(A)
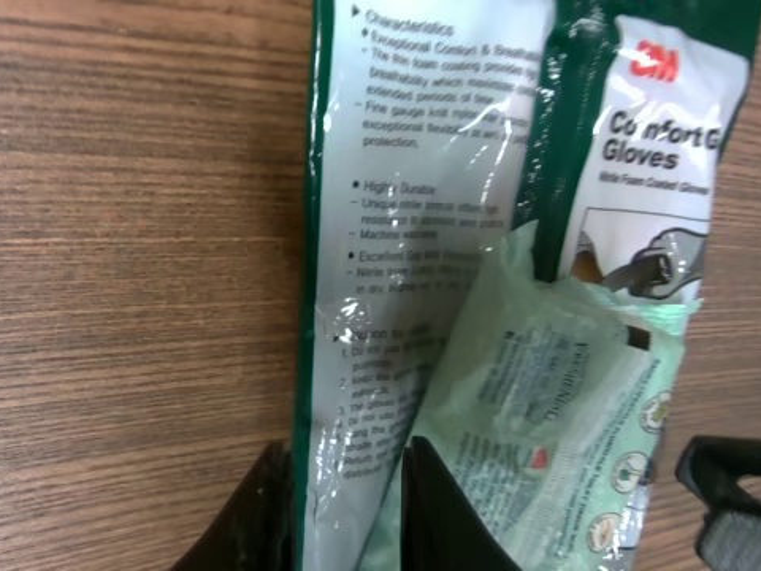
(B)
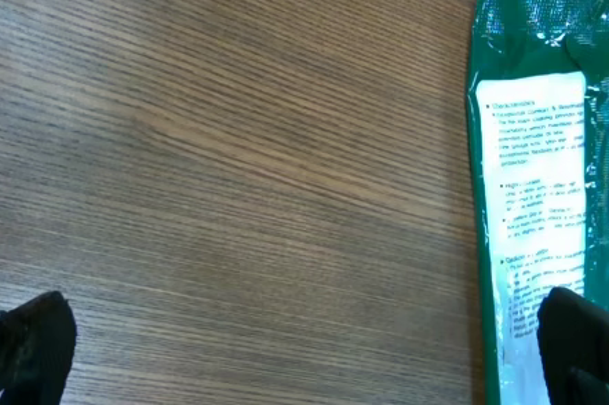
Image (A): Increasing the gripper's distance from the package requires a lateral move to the left.
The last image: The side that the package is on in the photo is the right.
